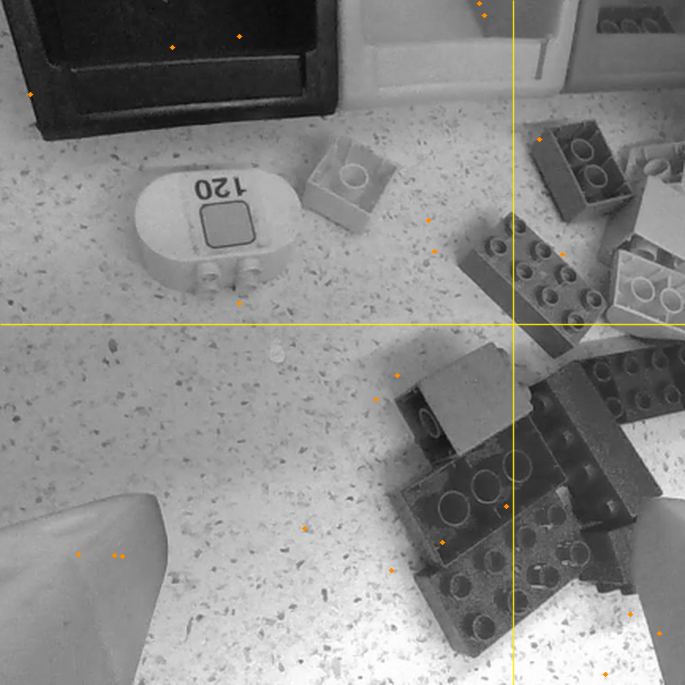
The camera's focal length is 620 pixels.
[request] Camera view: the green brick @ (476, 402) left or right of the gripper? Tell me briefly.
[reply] Right for the green brick @ (476, 402).
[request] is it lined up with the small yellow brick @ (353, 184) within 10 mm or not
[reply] No
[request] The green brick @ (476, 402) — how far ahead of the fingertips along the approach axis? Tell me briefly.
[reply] Roughly 128 mm ahead of the tips.
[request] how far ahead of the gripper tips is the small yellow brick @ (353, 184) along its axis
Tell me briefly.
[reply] 207 mm or so.
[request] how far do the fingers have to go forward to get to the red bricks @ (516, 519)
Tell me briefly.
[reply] Looks like 107 mm.
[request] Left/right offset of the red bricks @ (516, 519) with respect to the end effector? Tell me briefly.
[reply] Roughly 46 mm right for the red bricks @ (516, 519).
